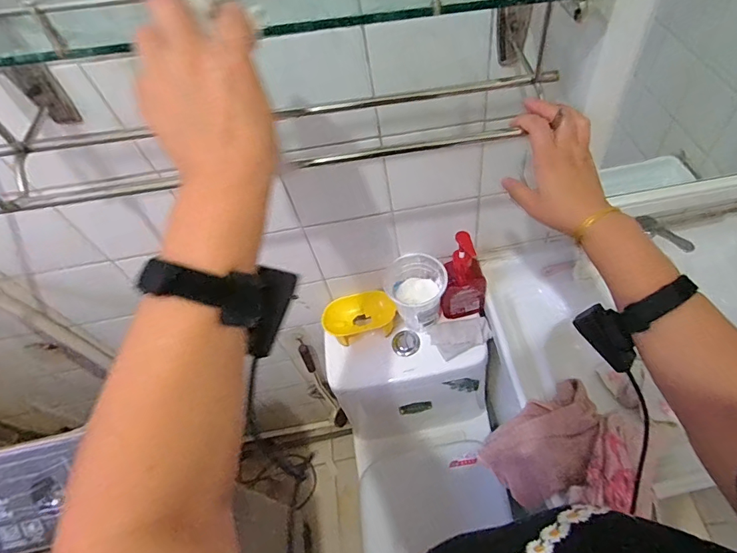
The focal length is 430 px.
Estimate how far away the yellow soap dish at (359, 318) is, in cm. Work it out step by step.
Endpoints: (322, 326), (396, 307)
Real size ≈ 16.1 cm
Apparent size = √((396 - 322)² + (326 - 307)²) = 76 px
Depth = focal length · real size / apparent size = 430 · 16.1 / 76 = 91.1 cm
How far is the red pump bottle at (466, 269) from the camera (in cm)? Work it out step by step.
Endpoints: (464, 230), (457, 318)
Real size ≈ 17.1 cm
Apparent size = √((464 - 457)² + (318 - 230)²) = 88 px
Depth = focal length · real size / apparent size = 430 · 17.1 / 88 = 83.6 cm
